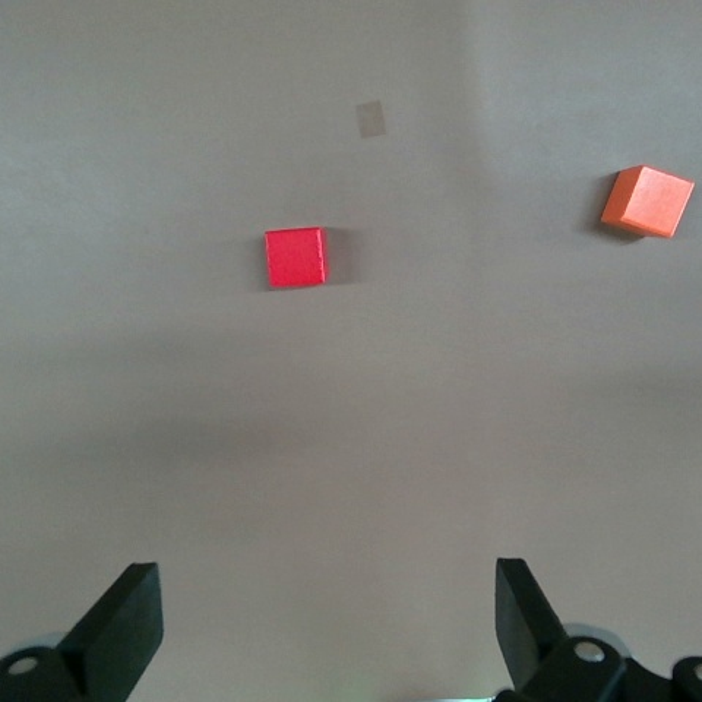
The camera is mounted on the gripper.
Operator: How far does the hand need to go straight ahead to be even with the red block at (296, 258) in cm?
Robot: 34.4 centimeters
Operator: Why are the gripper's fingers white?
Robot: They're black, not white.
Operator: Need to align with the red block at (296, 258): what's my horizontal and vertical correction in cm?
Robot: left: 5.3 centimeters, up: 11.9 centimeters
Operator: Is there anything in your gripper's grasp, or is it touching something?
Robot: No, the gripper is open and nothing is between its fingers.
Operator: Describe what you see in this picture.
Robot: A red block and an orange block sit apart on a plain grey surface, with two black gripper fingers at the bottom of the view.
